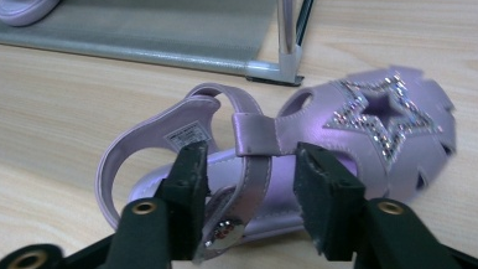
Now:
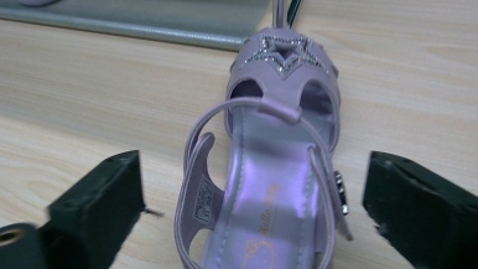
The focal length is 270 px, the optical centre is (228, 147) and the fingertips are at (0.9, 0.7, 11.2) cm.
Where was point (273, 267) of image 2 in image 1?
out of view
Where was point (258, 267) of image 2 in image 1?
out of view
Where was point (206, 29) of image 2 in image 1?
[203, 48]
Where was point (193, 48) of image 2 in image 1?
[190, 72]
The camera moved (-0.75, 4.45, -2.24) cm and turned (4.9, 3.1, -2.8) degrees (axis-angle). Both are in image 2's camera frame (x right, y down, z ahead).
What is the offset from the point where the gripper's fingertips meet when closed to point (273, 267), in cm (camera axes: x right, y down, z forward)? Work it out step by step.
Same point in image 1: out of view, so can't triangulate
Estimated depth ≈ 12.8 cm
Right of the camera = (x − centre x) × depth / focal length = (273 − 228) × 12.8 / 270 = 2.1 cm
Down from the camera = (y − centre y) × depth / focal length = (267 − 147) × 12.8 / 270 = 5.7 cm
From the fingertips = (right, down, depth) − fingertips = (2.1, 5.7, 12.8) − (0.9, 0.7, 11.2) = (1.2, 5.0, 1.6) cm
If I closed now, would that point be between the fingertips? no
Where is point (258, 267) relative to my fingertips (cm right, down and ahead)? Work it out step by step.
Same point in image 1: out of view, so can't triangulate
Estimated depth ≈ 12.8 cm
Right of the camera = (x − centre x) × depth / focal length = (258 − 228) × 12.8 / 270 = 1.4 cm
Down from the camera = (y − centre y) × depth / focal length = (267 − 147) × 12.8 / 270 = 5.7 cm
From the fingertips = (right, down, depth) − fingertips = (1.4, 5.7, 12.8) − (0.9, 0.7, 11.2) = (0.5, 5.0, 1.6) cm
If I closed now, would that point be between the fingertips? no
